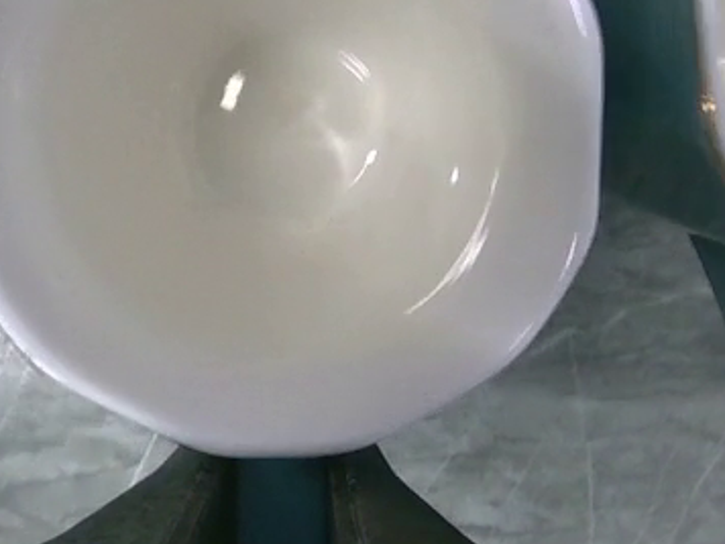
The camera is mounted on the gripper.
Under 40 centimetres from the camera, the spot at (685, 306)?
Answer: yes
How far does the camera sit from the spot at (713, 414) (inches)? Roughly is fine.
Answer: 9 inches
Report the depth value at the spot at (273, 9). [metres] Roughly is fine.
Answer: 0.11 metres
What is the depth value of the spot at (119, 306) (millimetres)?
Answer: 105 millimetres
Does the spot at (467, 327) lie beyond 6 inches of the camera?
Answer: no
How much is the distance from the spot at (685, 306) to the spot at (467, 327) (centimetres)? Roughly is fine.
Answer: 14 centimetres
